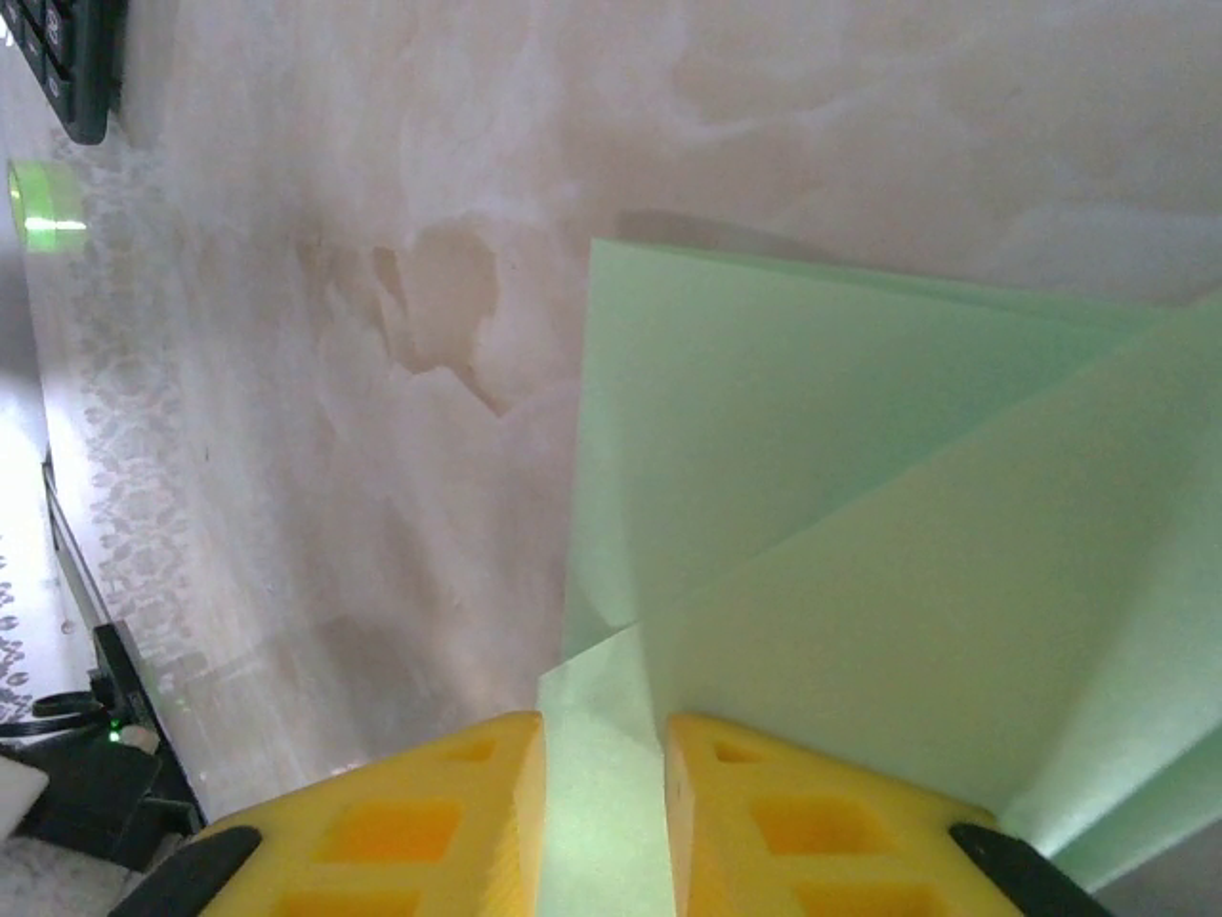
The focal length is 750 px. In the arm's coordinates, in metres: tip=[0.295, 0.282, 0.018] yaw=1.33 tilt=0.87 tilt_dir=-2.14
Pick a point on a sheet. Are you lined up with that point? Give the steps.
Sheet: pixel (860, 480)
Where the gripper would land if lowered straight down: (650, 732)
Offset right in the image ≈ 0.026 m
Offset up in the image ≈ 0.037 m
Image right, in the arm's axes = (cos(yaw), sin(yaw)) = (cos(1.33), sin(1.33)) = (0.238, 0.971)
Image up, in the arm's axes = (-sin(yaw), cos(yaw)) = (-0.971, 0.238)
Move = offset right × image right + offset up × image up = 0.026 × (0.238, 0.971) + 0.037 × (-0.971, 0.238) = (-0.030, 0.034) m
New position = tip + move = (0.295, 0.282) + (-0.030, 0.034) = (0.265, 0.316) m
Distance to move = √((-0.030)² + 0.034²) = 0.045 m
Lined up (within 0.02 m)? 0.045 ≥ 0.02, so no
